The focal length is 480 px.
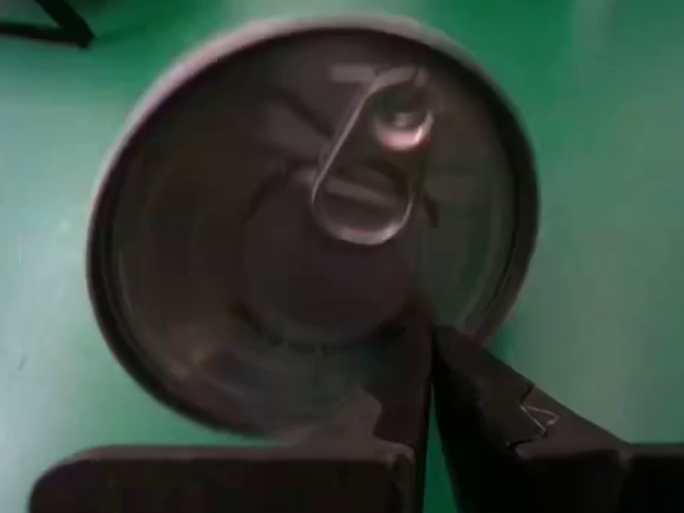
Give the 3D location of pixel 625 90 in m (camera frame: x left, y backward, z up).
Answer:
(-0.093, -0.149, 0.055)

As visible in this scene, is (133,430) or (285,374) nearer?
(285,374)

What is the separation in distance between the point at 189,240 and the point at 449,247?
57mm

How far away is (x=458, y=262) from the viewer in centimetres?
10.9

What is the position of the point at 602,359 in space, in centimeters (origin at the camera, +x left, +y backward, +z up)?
(-6.7, -11.7, -2.7)

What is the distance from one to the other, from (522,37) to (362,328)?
0.130m

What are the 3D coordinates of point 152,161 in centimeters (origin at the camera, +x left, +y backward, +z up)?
(3.7, -9.8, 1.9)

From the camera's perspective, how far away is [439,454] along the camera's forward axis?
119mm

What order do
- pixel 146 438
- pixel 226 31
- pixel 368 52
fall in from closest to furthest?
pixel 368 52, pixel 146 438, pixel 226 31

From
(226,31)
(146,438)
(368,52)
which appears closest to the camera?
(368,52)

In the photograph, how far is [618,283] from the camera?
0.124 metres

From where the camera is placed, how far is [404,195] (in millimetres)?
104

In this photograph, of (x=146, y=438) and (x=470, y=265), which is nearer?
(x=470, y=265)

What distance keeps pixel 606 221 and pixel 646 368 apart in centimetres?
4.3

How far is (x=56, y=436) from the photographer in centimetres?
15.2

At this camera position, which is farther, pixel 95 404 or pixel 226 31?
pixel 226 31

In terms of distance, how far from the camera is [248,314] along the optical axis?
0.109 m

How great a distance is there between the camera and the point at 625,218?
13.1cm

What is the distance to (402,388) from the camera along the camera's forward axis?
0.072 metres

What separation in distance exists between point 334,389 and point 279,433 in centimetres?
1.7

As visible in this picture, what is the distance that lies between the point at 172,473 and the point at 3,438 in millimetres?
158

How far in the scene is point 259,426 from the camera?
11.2cm

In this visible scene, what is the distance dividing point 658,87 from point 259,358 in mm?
148
